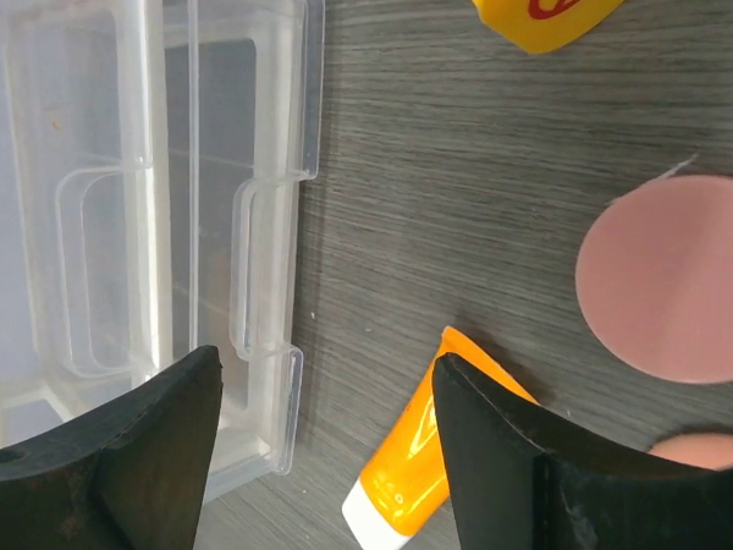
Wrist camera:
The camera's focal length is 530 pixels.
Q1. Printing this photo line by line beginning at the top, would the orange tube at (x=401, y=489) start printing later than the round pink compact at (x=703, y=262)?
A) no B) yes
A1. B) yes

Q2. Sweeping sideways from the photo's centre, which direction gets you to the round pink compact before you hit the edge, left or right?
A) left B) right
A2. B) right

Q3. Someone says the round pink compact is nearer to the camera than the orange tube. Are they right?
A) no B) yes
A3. B) yes

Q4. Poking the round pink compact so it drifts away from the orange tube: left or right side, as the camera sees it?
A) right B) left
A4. B) left

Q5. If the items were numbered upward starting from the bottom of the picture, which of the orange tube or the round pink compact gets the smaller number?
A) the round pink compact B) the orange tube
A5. B) the orange tube

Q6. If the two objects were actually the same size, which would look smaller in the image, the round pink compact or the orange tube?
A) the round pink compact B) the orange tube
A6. B) the orange tube

